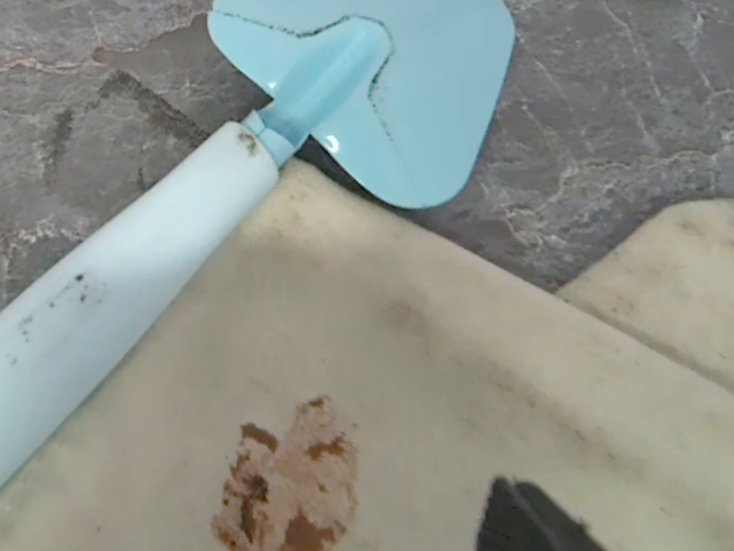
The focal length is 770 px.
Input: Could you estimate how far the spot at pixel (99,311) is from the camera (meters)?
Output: 0.151m.
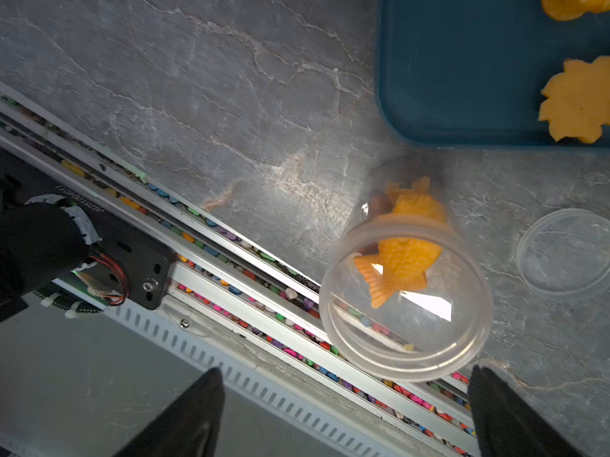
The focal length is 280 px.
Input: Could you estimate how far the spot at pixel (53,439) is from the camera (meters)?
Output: 0.485m.
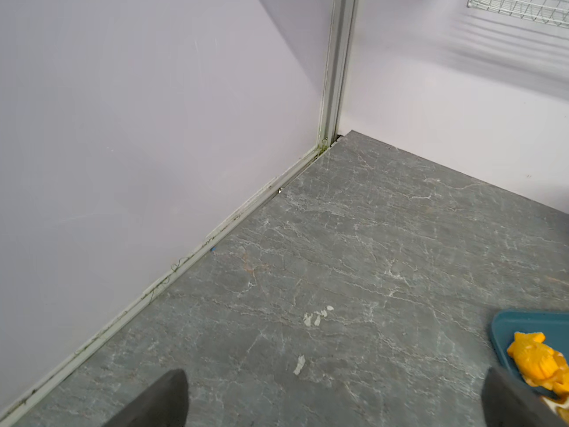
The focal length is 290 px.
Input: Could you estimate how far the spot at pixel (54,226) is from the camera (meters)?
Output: 0.281m.
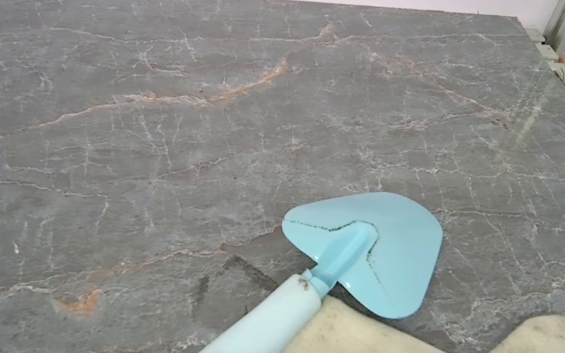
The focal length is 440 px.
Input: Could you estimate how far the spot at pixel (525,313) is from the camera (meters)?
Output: 0.207m.
